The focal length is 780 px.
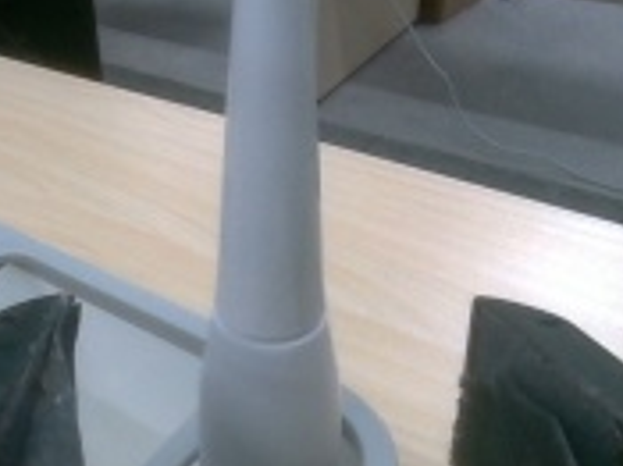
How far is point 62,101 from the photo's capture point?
1.584ft

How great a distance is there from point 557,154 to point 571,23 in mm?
682

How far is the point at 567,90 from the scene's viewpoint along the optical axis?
1.945m

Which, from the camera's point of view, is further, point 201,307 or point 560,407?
point 201,307

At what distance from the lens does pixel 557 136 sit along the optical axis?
1.773 meters

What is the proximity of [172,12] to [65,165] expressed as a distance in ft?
6.337

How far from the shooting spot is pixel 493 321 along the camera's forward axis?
3.82 inches

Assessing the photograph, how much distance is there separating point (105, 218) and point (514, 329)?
1.048ft

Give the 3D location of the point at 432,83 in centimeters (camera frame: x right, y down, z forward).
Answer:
(28.1, -35.6, 196.7)

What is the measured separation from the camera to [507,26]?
2.222 metres

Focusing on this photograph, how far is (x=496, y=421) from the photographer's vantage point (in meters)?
0.093

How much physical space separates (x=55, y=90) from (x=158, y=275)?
206 mm

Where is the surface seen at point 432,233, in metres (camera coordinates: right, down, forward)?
(0.055, 0.001, 0.379)

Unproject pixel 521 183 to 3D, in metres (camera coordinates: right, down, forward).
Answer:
(0.409, -0.095, 1.633)

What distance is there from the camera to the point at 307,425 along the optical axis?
113 mm

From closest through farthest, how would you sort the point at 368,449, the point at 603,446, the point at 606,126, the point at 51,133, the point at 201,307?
1. the point at 603,446
2. the point at 368,449
3. the point at 201,307
4. the point at 51,133
5. the point at 606,126

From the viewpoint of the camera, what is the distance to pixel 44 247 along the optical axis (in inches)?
7.15

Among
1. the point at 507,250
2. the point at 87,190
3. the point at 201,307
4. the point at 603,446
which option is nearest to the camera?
the point at 603,446

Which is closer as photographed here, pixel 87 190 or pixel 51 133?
pixel 87 190

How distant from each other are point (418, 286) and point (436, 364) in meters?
0.047

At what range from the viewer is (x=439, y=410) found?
0.952ft

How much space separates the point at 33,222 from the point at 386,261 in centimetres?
17.6
